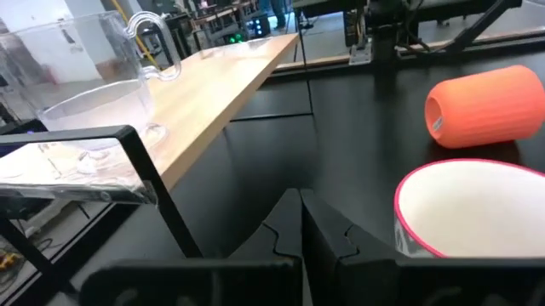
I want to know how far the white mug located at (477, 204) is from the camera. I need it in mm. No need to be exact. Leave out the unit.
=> 144
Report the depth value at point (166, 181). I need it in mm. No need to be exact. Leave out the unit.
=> 162
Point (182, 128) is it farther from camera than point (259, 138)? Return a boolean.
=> false
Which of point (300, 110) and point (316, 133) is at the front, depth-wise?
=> point (316, 133)
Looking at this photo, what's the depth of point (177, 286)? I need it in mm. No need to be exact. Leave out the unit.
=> 36
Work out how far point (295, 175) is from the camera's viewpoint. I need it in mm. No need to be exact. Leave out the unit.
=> 376
